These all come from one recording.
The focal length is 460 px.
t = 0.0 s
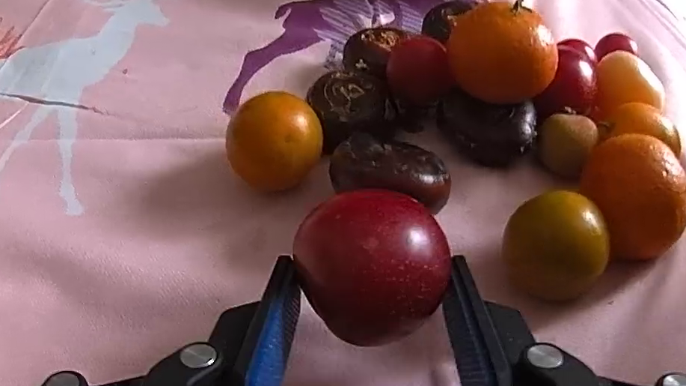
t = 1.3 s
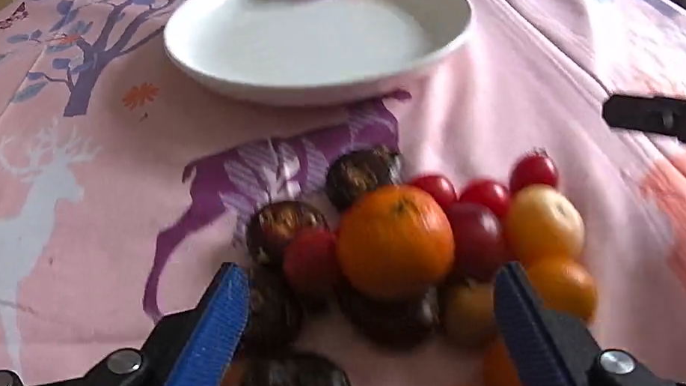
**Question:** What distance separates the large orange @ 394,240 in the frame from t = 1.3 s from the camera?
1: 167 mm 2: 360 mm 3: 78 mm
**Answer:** 1: 167 mm

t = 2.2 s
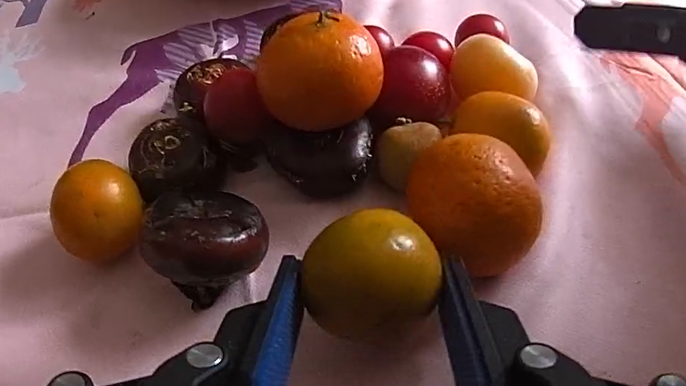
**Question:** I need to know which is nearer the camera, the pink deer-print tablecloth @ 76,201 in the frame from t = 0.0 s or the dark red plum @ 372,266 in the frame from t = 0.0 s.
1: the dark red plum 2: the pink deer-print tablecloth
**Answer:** 1: the dark red plum

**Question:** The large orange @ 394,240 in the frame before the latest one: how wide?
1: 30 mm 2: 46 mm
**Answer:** 2: 46 mm

